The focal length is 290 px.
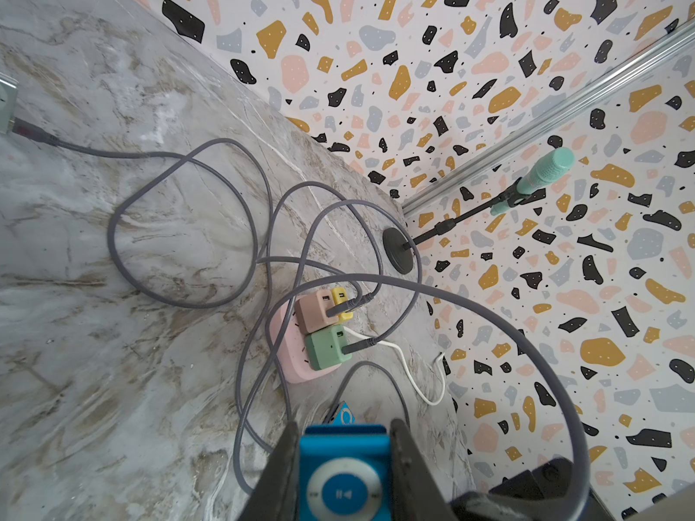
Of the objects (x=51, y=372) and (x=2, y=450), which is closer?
(x=2, y=450)

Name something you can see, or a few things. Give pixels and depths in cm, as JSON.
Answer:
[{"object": "pink strip", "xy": [290, 361], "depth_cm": 32.8}]

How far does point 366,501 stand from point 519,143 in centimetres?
85.3

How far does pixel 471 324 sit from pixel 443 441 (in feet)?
0.884

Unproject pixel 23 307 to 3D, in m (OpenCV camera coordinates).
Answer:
(-0.230, 0.031, 0.201)

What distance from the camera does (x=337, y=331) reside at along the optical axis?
1.087 ft

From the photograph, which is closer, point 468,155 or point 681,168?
point 681,168

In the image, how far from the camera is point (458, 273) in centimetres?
78.0

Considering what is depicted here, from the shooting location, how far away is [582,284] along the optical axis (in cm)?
61.5

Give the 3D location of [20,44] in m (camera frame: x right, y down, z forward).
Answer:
(-0.297, -0.184, 0.266)

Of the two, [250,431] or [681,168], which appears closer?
[250,431]

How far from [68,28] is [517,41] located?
67.9 cm

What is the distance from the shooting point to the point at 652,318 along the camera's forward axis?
0.540m

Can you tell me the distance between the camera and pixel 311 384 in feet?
1.223

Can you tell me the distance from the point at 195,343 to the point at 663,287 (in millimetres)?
767

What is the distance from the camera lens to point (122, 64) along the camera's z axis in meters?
0.339

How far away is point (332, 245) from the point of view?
52.7 centimetres

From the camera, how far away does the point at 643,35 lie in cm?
60.4
